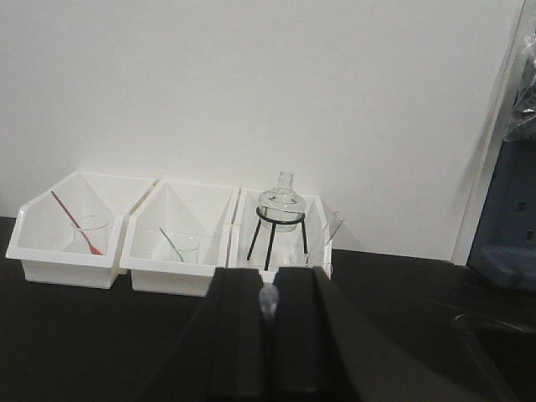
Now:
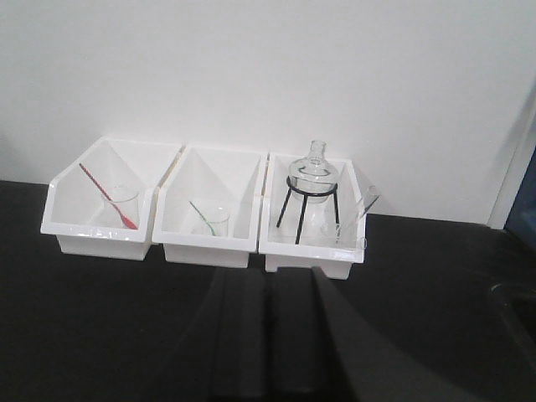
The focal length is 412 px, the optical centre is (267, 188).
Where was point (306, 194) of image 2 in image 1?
[274, 222]
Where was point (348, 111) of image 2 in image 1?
[316, 149]
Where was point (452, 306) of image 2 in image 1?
[417, 334]
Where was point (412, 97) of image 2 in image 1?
[374, 137]
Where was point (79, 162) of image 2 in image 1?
[51, 190]
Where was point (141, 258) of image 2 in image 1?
[108, 286]
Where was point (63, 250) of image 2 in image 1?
[27, 278]
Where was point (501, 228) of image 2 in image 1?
[463, 264]
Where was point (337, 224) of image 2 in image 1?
[305, 254]
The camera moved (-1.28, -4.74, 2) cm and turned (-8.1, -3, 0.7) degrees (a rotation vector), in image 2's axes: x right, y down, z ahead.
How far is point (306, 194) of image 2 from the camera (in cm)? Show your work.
Same point in image 1: (274, 222)
Lens distortion: small
Without the rotation = (274, 222) rotated by (8.1, 3, -0.7) degrees = (296, 163)
Shift in y = 163 - 194 = -31 px
Pixels from centre = 163 - 188 = -25 px
Depth = (focal length * move down - pixels from centre * move ahead) / shift = (412 * (-4.74) - (-25) * 2) / (-31) = (-1952.88 - (-50)) / (-31) = -1902.88 / (-31) = 61.4 cm
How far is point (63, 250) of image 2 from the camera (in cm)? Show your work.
Same point in image 1: (27, 278)
Lens distortion: small
Without the rotation = (27, 278) rotated by (8.1, 3, -0.7) degrees = (60, 219)
Shift in y = 219 - 250 = -31 px
Pixels from centre = 219 - 188 = 31 px
Depth = (focal length * move down - pixels from centre * move ahead) / shift = (412 * (-4.74) - 31 * 2) / (-31) = (-1952.88 - 62) / (-31) = -2014.88 / (-31) = 65.0 cm
